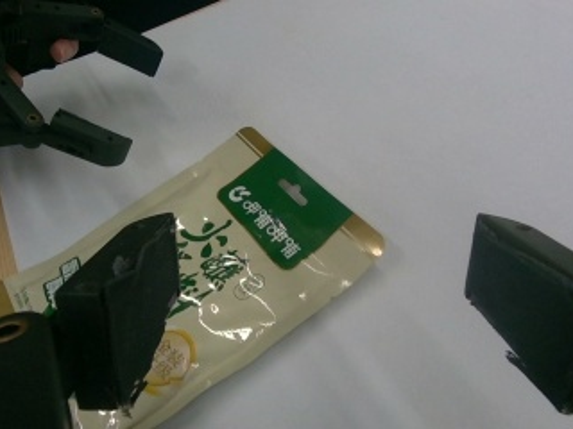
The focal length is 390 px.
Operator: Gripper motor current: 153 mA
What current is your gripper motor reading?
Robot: 153 mA
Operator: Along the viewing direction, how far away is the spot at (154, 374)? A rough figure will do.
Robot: roughly 17 cm
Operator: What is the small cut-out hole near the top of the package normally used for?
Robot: Hanging it on a display hook
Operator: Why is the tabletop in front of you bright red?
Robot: The tabletop isn't red; it is a pale whitish-grey.
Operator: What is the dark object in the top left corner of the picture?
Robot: A black gripper
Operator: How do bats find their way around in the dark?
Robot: Many bats use echolocation, making high-pitched calls and listening for the echoes.
